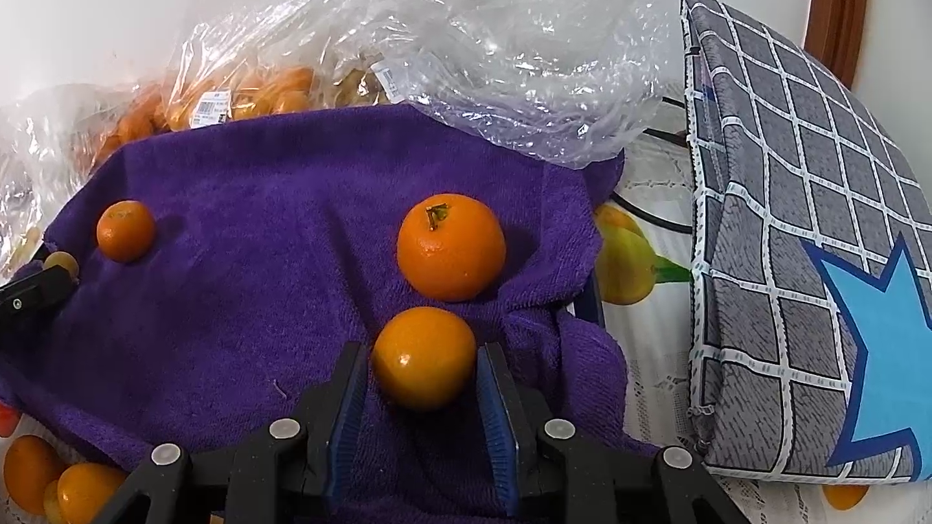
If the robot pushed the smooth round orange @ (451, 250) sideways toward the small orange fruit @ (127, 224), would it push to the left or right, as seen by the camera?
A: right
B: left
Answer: B
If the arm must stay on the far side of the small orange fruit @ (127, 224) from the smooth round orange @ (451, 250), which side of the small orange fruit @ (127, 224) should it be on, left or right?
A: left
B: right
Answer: A
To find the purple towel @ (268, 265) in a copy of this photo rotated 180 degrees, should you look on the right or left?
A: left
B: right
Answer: B
